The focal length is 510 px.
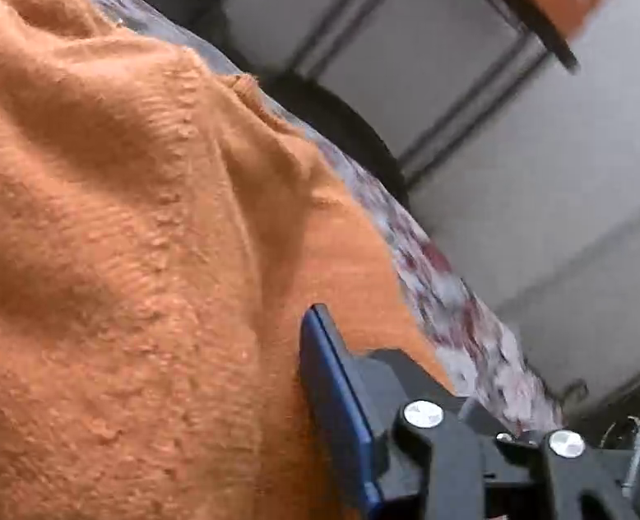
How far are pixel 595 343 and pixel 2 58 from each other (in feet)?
4.25

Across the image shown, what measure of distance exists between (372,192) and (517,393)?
32.5cm

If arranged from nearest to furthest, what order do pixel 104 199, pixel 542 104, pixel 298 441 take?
pixel 104 199
pixel 298 441
pixel 542 104

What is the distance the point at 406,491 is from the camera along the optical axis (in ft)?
0.24

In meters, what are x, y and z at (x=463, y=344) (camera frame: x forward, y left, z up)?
(0.572, -0.170, -0.099)

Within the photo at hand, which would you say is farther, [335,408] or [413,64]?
[413,64]

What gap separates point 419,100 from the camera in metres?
0.95

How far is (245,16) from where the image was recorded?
0.96 m

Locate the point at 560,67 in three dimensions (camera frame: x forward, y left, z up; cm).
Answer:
(86.6, -49.1, 34.3)

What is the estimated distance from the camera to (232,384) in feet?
0.24

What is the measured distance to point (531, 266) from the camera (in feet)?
3.52

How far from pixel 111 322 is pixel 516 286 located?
1.15 metres

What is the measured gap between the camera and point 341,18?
36.11 inches

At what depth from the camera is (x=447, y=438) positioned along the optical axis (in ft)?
0.26

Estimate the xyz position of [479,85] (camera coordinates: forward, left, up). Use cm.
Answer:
(89.4, -31.5, 31.3)

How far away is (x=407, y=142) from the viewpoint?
1.00 meters

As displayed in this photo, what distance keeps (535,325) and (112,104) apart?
120.7cm

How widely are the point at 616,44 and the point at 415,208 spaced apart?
1.831 feet

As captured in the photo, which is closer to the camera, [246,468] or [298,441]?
[246,468]

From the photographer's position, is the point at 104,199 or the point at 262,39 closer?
the point at 104,199

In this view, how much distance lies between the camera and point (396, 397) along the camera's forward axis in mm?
91

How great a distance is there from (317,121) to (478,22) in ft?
1.19

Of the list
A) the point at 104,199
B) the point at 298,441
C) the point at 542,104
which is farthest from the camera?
the point at 542,104
